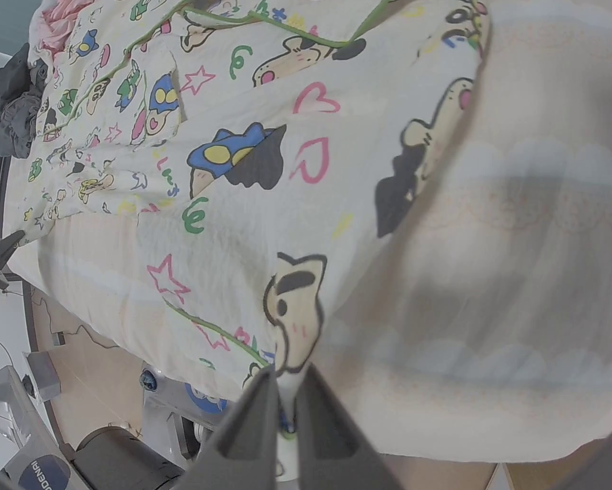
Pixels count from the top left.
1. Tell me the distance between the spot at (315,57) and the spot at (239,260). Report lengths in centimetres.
roughly 10.8 centimetres
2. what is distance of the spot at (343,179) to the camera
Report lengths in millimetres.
roughly 84 millimetres
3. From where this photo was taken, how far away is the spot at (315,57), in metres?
roughly 0.107 metres
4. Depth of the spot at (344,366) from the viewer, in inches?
roughly 4.3 inches
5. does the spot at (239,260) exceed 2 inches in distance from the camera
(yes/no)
yes
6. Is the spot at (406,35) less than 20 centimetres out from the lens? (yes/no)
yes
